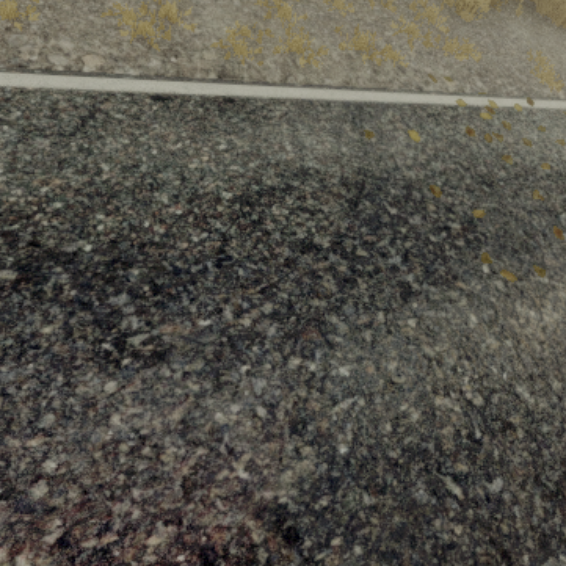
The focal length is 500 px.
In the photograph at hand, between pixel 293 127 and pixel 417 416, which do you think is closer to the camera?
pixel 417 416

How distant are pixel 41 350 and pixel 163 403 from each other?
702mm

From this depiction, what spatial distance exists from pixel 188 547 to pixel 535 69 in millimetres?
7030

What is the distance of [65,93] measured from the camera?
3816mm

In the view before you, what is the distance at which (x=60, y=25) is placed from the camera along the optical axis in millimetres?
4335

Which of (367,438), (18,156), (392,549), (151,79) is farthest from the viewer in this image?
(151,79)

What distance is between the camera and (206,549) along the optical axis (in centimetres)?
271

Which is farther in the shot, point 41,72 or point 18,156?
point 41,72

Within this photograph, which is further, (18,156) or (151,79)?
(151,79)

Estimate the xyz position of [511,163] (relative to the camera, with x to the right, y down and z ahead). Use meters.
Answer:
(2.42, -1.26, 4.93)

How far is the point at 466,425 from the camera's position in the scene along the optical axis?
3379mm

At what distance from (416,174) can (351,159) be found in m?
0.64

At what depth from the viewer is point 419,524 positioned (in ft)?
9.92

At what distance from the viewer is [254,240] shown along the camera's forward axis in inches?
142

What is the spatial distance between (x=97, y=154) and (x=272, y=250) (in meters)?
1.41

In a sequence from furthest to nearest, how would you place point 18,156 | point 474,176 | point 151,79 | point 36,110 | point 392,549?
point 474,176 > point 151,79 > point 36,110 > point 18,156 > point 392,549

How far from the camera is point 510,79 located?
6190 mm

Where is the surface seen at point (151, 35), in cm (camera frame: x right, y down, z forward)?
(-124, -236, 456)

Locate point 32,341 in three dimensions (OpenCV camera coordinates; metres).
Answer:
(-1.31, 0.27, 2.91)

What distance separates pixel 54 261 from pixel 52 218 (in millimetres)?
310

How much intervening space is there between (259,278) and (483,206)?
93.3 inches

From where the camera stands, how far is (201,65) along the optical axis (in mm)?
4584

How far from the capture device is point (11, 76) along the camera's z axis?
12.4 ft
